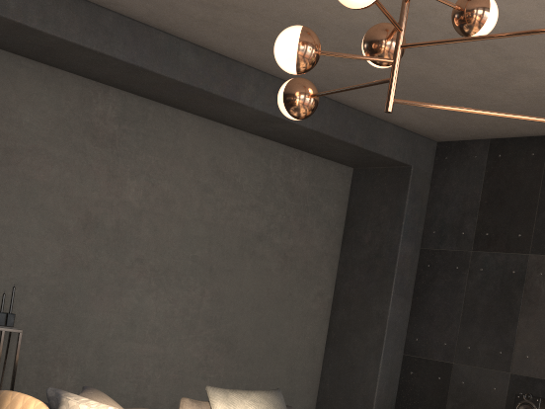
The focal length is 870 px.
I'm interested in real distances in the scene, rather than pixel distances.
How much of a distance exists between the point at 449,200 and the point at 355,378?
1.88 m

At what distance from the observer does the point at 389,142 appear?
26.3 ft

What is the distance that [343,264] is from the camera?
8.62m

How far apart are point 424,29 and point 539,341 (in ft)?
9.92

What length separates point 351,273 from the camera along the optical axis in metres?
8.52

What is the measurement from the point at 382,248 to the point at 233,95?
2341 mm

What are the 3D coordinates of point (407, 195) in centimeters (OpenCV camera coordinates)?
(125, -8, 822)

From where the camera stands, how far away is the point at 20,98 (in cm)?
645

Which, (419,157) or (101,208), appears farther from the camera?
(419,157)

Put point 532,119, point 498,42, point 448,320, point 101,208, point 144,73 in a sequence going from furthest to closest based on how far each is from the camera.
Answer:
1. point 448,320
2. point 101,208
3. point 144,73
4. point 498,42
5. point 532,119

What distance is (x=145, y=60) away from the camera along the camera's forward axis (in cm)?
629

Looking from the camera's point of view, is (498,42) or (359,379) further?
(359,379)

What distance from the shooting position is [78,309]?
674cm

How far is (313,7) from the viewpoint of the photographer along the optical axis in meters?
5.49

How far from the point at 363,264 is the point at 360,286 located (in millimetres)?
211

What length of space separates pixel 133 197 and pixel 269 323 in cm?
187

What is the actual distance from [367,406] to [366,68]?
126 inches

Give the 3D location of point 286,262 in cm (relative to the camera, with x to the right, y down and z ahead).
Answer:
(14, 54, 822)

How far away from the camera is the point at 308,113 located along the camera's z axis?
409 centimetres

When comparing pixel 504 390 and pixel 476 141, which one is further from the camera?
pixel 476 141

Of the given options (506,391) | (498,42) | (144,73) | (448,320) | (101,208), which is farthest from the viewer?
(448,320)

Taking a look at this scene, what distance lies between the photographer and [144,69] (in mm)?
6309

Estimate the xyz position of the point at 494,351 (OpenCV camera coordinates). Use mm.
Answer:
(1919, 1264, 7508)
